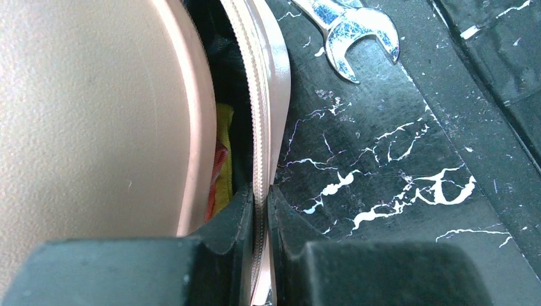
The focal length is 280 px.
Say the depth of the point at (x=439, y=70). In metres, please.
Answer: Roughly 0.18 metres.
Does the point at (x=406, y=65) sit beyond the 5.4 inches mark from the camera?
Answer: Yes.
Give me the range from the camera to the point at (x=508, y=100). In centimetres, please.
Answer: Roughly 17 centimetres.
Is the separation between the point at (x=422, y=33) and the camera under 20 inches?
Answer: Yes.
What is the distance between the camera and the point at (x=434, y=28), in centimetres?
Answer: Roughly 18 centimetres.
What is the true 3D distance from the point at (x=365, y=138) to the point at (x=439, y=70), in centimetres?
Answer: Roughly 7 centimetres.
